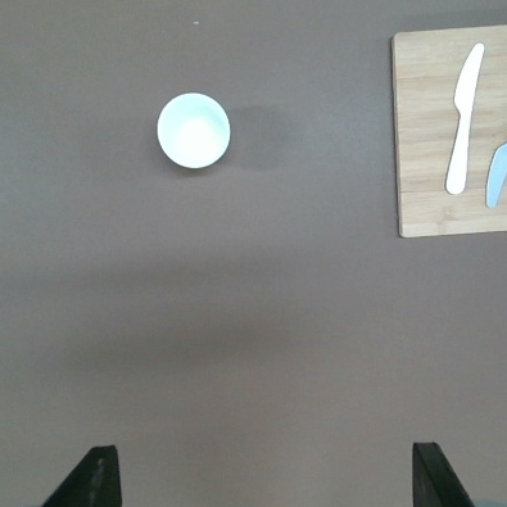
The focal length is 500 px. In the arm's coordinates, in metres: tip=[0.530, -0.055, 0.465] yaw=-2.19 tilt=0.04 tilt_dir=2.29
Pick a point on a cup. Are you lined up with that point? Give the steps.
Cup: at (194, 123)
Where the gripper would land: (289, 259)
Error right in the image ≈ -0.100 m
Error up in the image ≈ 0.159 m
Image right, in the arm's axes = (cos(yaw), sin(yaw)) = (cos(-2.19), sin(-2.19)) = (-0.580, -0.814)
Image up, in the arm's axes = (-sin(yaw), cos(yaw)) = (0.814, -0.580)
Move = error right × image right + error up × image up = -0.100 × (-0.580, -0.814) + 0.159 × (0.814, -0.580) = (0.187, -0.011) m
New position = tip + move = (0.530, -0.055) + (0.187, -0.011) = (0.717, -0.066) m
Length of the move = √(0.187² + (-0.011)²) = 0.187 m
Lined up (within 0.02 m)? 0.187 ≥ 0.02, so no
